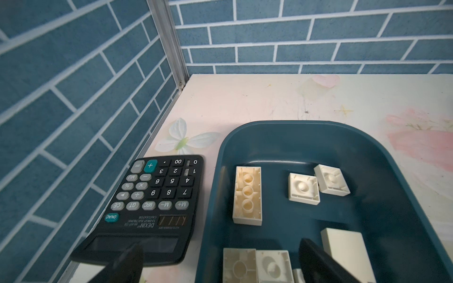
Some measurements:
What distance lies between the black calculator and the tips of the gripper?
Answer: 0.125 m
